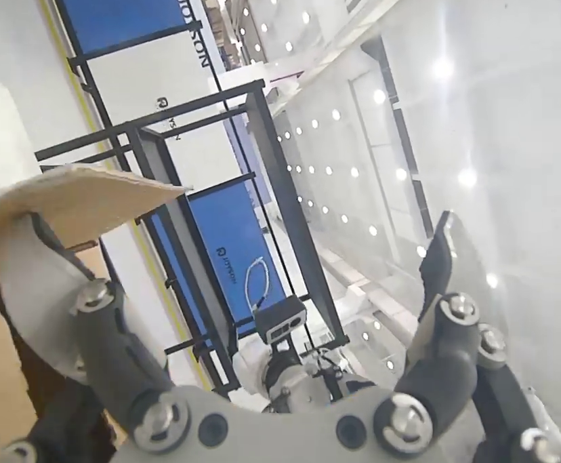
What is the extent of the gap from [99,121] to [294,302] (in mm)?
2977

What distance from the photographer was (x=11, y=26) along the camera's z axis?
1783 millimetres

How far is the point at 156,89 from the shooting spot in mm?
2701

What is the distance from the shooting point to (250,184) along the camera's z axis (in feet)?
10.60

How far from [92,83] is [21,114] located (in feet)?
3.76

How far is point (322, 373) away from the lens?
16.86 inches

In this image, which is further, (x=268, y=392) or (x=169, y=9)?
(x=169, y=9)

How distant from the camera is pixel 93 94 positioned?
2644 mm

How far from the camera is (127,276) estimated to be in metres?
2.54

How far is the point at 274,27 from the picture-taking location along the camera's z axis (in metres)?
6.07

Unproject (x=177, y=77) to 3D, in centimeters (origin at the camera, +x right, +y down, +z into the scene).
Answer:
(-89.8, -132.9, 269.4)

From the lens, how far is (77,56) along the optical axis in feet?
8.32

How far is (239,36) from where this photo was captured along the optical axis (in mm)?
5940

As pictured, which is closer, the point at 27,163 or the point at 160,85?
the point at 27,163

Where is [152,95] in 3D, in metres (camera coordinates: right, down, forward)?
(-1.111, -1.173, 2.714)

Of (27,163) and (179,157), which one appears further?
(179,157)

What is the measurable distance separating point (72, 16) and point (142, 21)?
57.6cm

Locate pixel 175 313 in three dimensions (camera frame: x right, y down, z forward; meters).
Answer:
(-1.041, 0.807, 3.285)

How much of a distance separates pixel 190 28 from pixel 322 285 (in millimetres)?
2630

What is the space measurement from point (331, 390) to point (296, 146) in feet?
23.88

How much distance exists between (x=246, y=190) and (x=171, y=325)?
4.683ft
